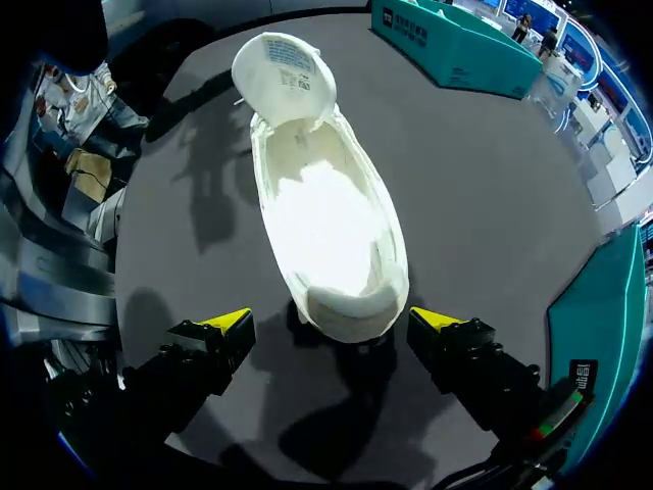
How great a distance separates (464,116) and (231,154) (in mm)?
367

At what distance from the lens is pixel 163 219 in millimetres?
234

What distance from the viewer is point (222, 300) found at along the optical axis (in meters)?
0.199

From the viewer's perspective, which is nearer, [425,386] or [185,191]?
[425,386]

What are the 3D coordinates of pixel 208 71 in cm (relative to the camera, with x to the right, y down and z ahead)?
(-31.4, -41.9, 36.7)

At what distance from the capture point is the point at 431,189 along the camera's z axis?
0.745ft

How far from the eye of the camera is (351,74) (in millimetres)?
309

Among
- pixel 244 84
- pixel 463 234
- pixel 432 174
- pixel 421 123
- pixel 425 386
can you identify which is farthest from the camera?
pixel 421 123

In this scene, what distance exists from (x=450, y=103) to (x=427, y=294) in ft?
1.039

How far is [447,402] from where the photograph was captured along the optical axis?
0.499 ft

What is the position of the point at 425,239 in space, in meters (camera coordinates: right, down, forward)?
(0.098, 0.004, 0.209)

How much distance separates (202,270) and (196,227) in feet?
0.181

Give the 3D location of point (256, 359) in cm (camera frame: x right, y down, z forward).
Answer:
(-7.4, 12.4, 18.0)

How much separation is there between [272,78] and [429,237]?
0.201 meters

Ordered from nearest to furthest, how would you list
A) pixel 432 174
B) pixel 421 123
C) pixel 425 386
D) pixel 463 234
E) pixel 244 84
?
pixel 244 84 → pixel 425 386 → pixel 463 234 → pixel 432 174 → pixel 421 123

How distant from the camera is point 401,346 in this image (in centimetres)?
17.9

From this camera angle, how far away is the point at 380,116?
0.267 m

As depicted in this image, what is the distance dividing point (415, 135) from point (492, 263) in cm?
19.1

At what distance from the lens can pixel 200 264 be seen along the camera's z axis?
0.696ft

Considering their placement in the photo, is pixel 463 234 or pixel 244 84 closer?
pixel 244 84

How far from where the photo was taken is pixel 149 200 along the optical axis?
0.810 ft

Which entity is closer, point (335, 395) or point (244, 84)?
point (244, 84)

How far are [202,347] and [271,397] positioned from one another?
162 millimetres
